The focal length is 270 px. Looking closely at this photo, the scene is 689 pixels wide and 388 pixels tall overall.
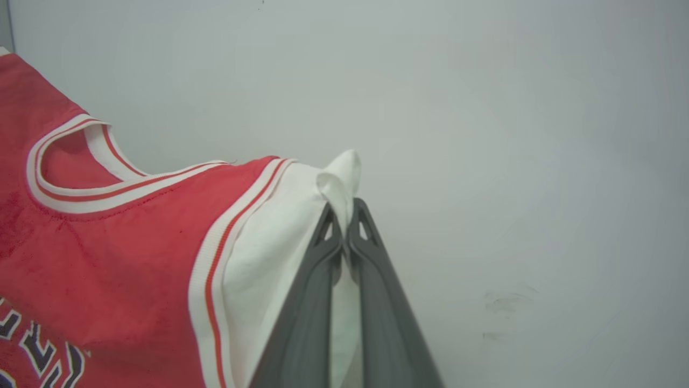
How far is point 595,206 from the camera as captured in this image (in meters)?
0.434

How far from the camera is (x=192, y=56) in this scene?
1.754 feet

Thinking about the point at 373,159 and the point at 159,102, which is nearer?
the point at 373,159

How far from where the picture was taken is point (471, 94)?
430 millimetres

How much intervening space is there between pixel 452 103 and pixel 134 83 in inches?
26.93

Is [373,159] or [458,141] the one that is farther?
[373,159]

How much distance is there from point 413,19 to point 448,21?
56 mm

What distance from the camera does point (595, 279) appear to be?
47.5 centimetres

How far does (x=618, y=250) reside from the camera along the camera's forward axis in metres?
0.447

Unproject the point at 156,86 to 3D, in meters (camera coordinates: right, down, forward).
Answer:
(-0.413, -0.232, 0.569)

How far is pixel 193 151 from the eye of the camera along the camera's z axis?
1.897 ft

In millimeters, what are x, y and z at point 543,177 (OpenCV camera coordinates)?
(343, -25, 442)

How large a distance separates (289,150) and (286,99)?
10.0cm

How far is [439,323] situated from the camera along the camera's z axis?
548 mm

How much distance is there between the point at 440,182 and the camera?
49.2 cm

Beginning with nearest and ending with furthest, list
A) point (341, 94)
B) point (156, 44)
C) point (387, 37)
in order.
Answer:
point (387, 37) < point (341, 94) < point (156, 44)

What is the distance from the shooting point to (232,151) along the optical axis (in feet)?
1.906

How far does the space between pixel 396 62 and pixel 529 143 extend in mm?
256

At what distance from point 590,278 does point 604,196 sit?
0.168m

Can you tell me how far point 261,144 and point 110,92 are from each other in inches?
15.42

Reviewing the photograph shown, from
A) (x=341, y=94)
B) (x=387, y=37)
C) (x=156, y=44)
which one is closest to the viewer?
(x=387, y=37)

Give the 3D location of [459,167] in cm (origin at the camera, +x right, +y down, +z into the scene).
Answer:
(21.1, -4.3, 47.3)
